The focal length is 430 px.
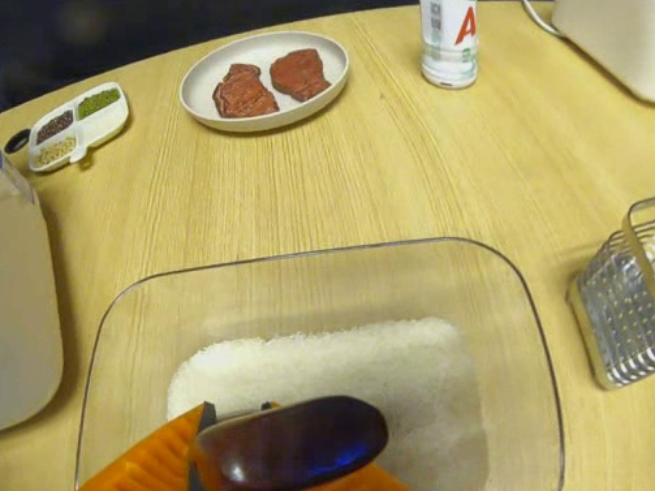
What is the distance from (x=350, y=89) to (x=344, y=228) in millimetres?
220

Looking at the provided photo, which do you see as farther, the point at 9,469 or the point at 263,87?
the point at 263,87

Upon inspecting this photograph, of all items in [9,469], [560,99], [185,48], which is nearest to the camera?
[9,469]

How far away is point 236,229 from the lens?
358 millimetres

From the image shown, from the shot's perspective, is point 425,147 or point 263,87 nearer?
point 425,147

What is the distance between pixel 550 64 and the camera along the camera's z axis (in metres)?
0.441

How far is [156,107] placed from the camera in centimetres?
50.0

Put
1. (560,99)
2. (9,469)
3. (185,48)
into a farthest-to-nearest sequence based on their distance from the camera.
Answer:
(185,48) → (560,99) → (9,469)

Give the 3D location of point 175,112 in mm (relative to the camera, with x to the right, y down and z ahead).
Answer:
(-189, -194, 483)

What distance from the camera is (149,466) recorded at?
9.3 centimetres

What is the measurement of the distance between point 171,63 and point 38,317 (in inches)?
20.27

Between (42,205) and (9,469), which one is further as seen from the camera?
(42,205)

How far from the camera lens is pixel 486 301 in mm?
285

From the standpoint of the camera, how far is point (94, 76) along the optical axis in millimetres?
644

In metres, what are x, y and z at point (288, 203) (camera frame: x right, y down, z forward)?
(-0.034, -0.042, 0.366)

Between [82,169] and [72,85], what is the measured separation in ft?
1.031

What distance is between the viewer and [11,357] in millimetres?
205

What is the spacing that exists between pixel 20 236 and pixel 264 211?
8.48 inches

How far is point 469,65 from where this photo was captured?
395 mm

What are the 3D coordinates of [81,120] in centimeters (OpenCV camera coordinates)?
(-33.8, -20.1, 48.7)

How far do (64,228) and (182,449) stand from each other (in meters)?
0.389

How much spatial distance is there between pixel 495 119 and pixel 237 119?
27.1 cm

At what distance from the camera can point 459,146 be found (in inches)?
14.86
